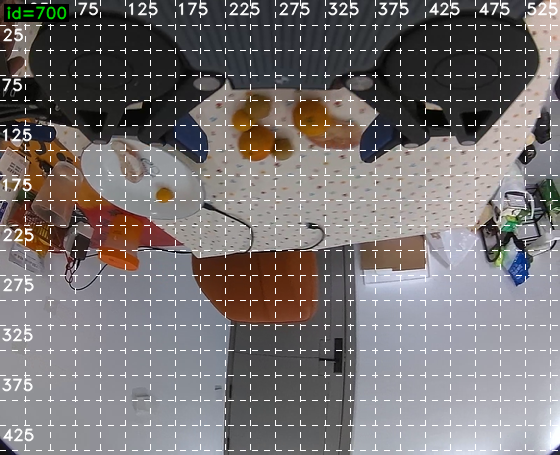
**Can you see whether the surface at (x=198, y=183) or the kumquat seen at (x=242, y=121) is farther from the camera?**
The surface at (x=198, y=183)

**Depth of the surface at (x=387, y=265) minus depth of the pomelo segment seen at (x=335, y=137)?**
About 1.322 m

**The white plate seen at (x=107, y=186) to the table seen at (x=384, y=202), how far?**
About 0.475 m

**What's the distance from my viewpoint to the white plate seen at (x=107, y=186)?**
About 0.368 m

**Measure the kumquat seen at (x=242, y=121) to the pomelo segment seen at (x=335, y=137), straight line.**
About 0.105 m

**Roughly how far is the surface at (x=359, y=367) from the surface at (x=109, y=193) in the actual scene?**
About 1.648 m

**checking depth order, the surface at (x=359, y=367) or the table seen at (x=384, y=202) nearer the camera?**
The table seen at (x=384, y=202)

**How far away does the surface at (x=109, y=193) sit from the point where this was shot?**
About 0.376 m

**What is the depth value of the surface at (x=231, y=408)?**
About 1.498 m

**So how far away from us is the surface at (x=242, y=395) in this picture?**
About 1.534 m

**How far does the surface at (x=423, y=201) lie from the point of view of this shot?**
About 0.413 m

